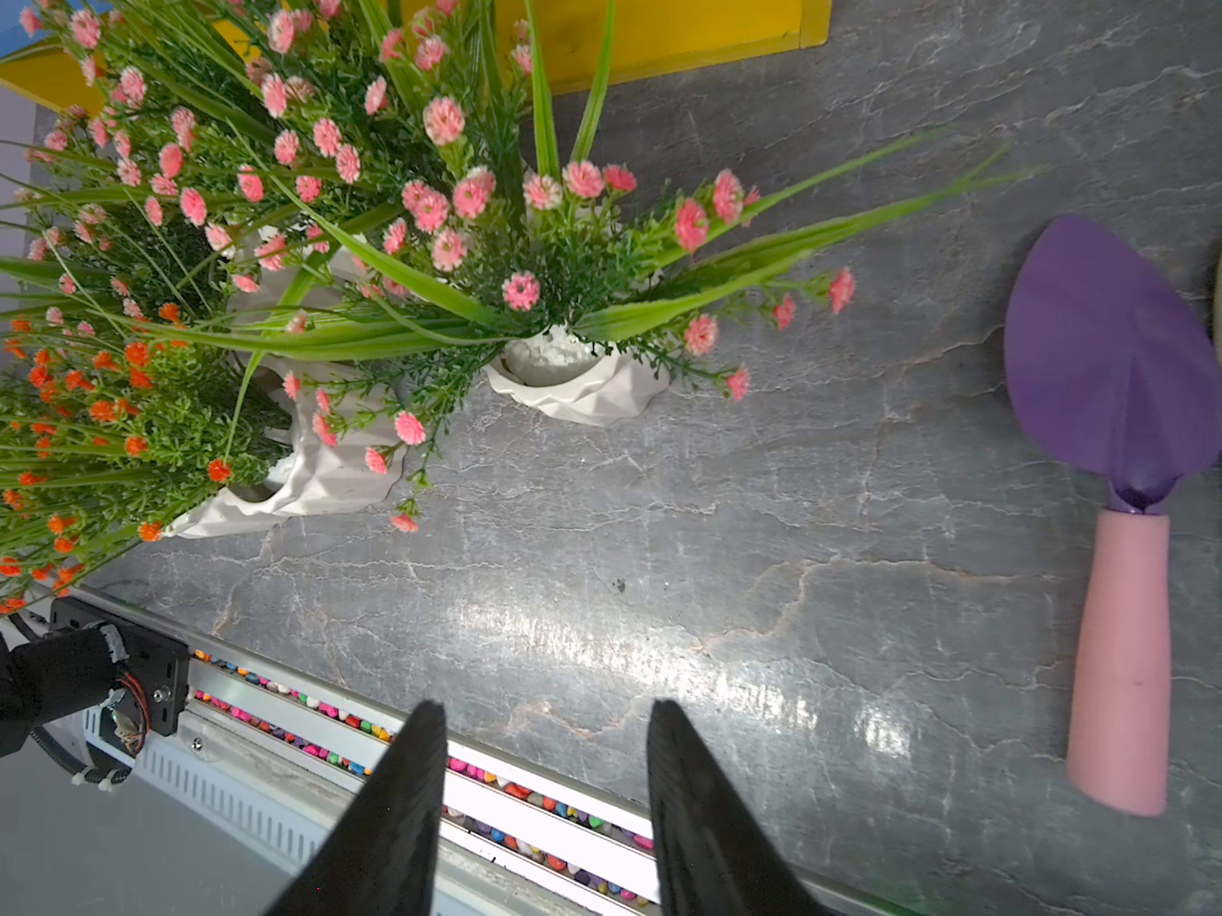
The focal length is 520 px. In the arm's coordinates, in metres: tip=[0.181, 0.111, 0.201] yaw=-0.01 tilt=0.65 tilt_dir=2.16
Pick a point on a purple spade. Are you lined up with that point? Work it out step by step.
Purple spade: at (1118, 391)
Where the gripper would land if it went straight down: (691, 566)
Offset right in the image ≈ 0.154 m
Offset up in the image ≈ 0.073 m
Image right, in the arm's axes = (cos(yaw), sin(yaw)) = (cos(-0.01), sin(-0.01)) = (1.000, -0.010)
Image up, in the arm's axes = (-sin(yaw), cos(yaw)) = (0.010, 1.000)
Move = offset right · image right + offset up · image up = 0.154 · (1.000, -0.010) + 0.073 · (0.010, 1.000) = (0.155, 0.071) m
Goal = tip + move = (0.181, 0.111) + (0.155, 0.071) = (0.336, 0.182) m
Length of the move = √(0.155² + 0.071²) = 0.170 m
Lined up (within 0.02 m)? 0.170 ≥ 0.02, so no
